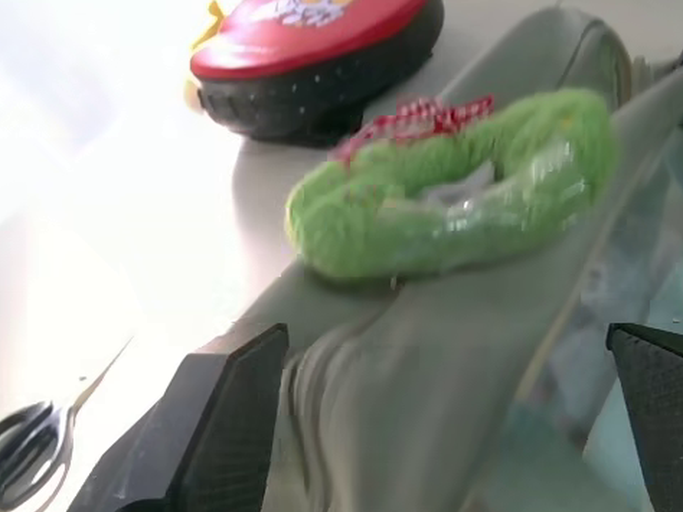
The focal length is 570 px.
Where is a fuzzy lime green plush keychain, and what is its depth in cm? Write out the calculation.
Position in the image: (369, 217)
Edge pixels: (293, 243), (614, 148)
Size in pixels = sqrt((614 - 293)^2 + (243 - 148)^2) = 335 px
True size ≈ 10.1 cm
Distance = focal length * true size / size in pixels = 570 * 10.1 / 335 = 17.2 cm
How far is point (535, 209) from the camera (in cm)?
16.0
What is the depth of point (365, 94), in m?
0.441
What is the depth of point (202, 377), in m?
0.075
